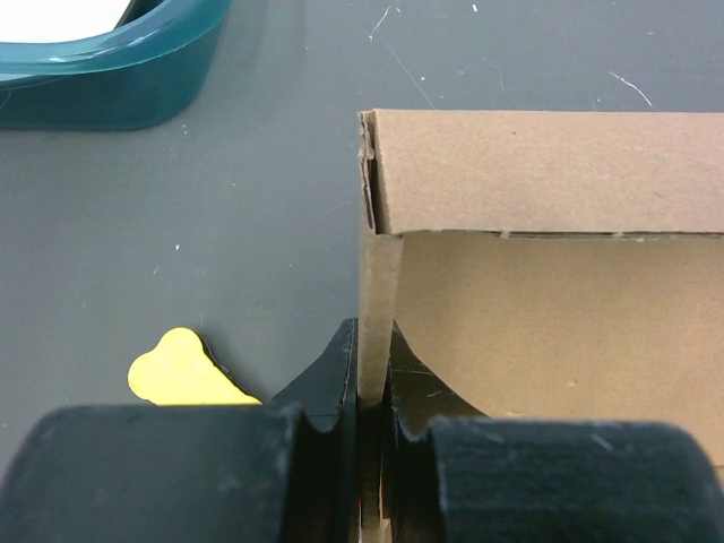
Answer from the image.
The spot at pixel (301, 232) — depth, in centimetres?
26.7 centimetres
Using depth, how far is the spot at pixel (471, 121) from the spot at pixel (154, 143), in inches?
9.8 inches
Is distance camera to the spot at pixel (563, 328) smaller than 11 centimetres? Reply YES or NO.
NO
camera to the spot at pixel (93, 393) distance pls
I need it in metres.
0.226 metres
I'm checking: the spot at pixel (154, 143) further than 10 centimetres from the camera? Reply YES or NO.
YES
